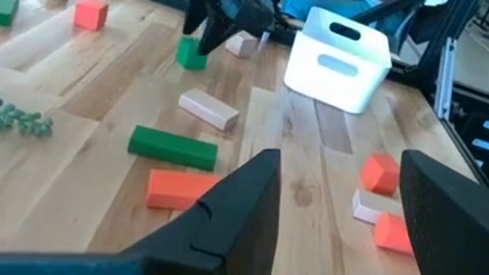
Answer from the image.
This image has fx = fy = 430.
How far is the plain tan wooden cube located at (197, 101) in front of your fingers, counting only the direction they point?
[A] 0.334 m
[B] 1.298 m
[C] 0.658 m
A

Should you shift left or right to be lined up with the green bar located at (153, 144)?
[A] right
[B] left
B

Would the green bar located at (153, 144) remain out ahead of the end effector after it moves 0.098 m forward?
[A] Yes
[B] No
A

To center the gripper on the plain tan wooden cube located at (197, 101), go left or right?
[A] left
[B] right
A

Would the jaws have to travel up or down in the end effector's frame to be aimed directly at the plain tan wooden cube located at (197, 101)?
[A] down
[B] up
A

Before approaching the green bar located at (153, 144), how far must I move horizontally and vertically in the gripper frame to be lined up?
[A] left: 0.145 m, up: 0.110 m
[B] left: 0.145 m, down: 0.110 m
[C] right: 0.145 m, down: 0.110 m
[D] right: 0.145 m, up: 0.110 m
B

